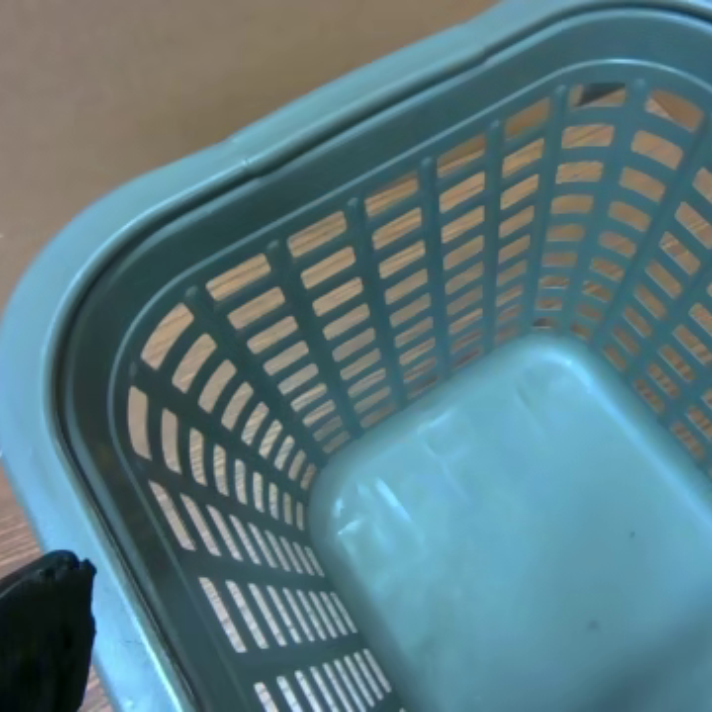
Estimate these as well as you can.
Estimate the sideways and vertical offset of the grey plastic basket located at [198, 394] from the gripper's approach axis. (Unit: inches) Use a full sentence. It's 3.5 inches to the left and 1.8 inches down in the gripper's frame.
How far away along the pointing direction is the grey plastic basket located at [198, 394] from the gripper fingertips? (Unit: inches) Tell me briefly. Estimated 5.7 inches.
